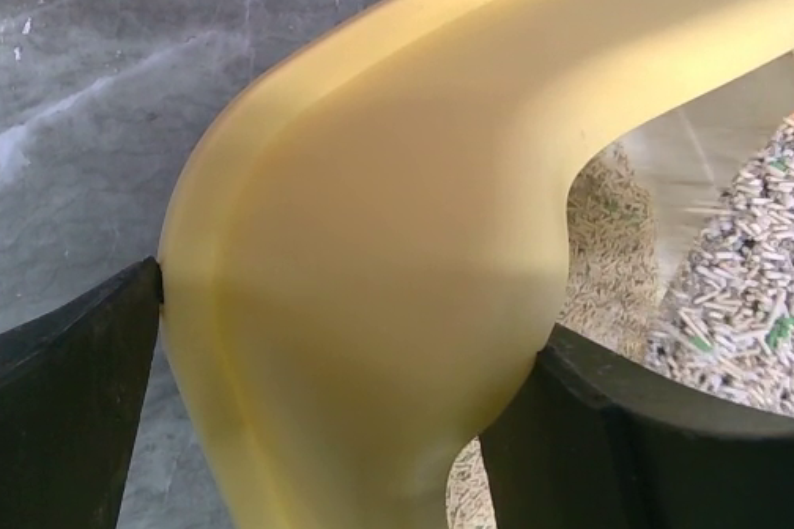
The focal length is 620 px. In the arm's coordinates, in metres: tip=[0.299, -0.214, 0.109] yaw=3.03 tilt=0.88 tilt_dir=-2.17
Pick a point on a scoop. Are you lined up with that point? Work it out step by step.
Scoop: pixel (364, 247)
Going straight down, the gripper lands at: (315, 281)
Offset right in the picture ≈ -0.001 m
Offset up in the picture ≈ 0.013 m
Picture right, in the arm's axes = (cos(yaw), sin(yaw)) = (cos(3.03), sin(3.03)) = (-0.994, 0.111)
Picture up, in the arm's axes = (-sin(yaw), cos(yaw)) = (-0.111, -0.994)
Move = offset right × picture right + offset up × picture up = -0.001 × (-0.994, 0.111) + 0.013 × (-0.111, -0.994) = (0.000, -0.013) m
Target = tip + move = (0.299, -0.214) + (0.000, -0.013) = (0.299, -0.227) m
Length of the move = √(0.000² + (-0.013)²) = 0.013 m
Lined up (within 0.02 m)? 0.013 < 0.02, so yes
